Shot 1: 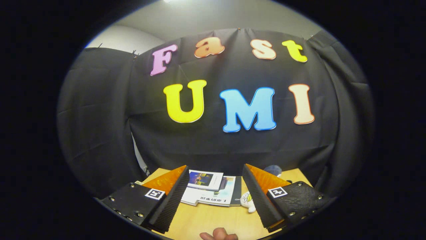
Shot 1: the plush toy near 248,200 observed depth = 37 cm
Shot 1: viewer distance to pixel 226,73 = 65 cm
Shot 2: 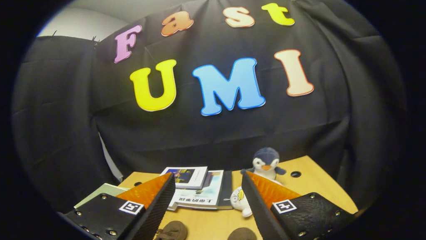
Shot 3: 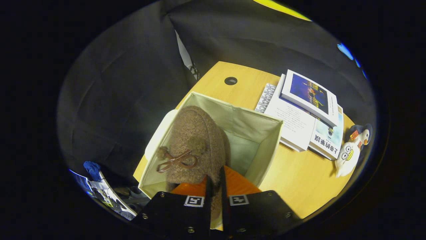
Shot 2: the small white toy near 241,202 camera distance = 38 cm
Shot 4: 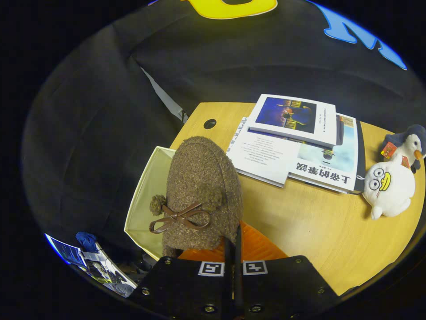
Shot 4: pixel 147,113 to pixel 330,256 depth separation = 61 cm
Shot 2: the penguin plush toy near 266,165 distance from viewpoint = 43 cm
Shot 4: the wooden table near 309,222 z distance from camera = 27 cm
